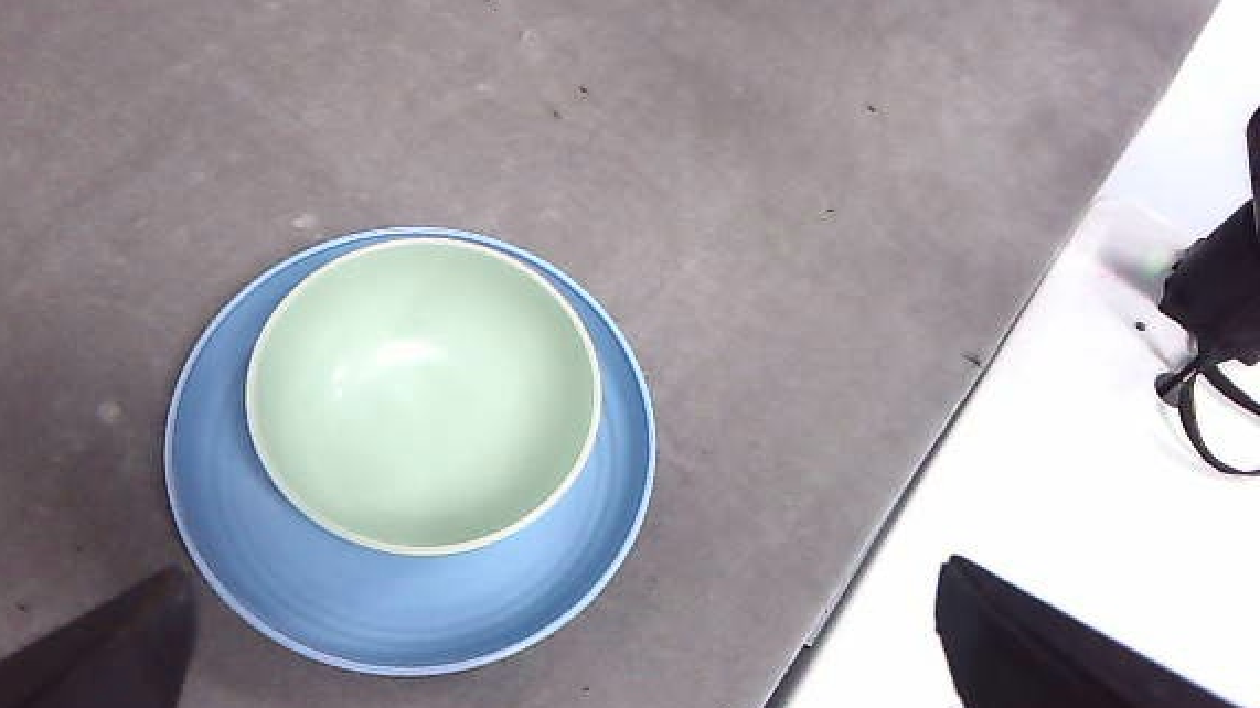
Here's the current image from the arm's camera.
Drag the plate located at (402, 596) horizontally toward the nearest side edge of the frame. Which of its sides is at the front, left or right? Left.
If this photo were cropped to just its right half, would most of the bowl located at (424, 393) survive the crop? No.
